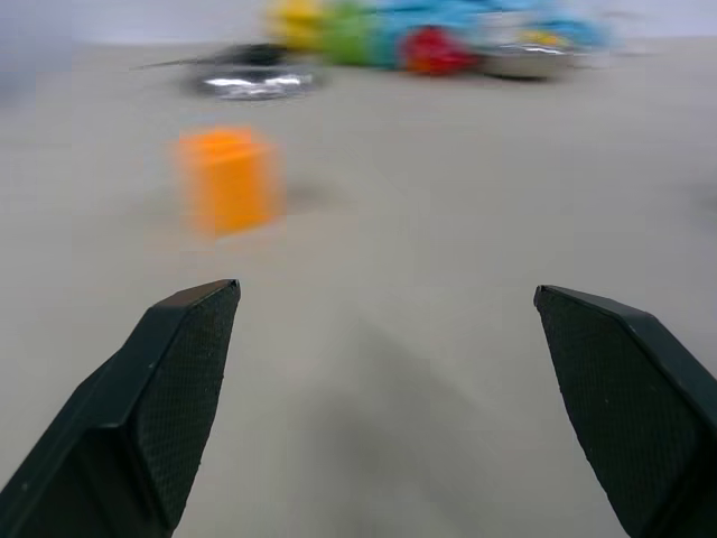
(1) Point to any orange-yellow cube, then give the depth in meters.
Solution: x=230, y=181, 0.213 m
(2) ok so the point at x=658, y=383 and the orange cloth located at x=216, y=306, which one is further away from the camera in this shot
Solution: no orange cloth in view
(3) Find out if the point at x=598, y=471 is farther than 0.05 m from the camera
Answer yes or no.
Solution: yes
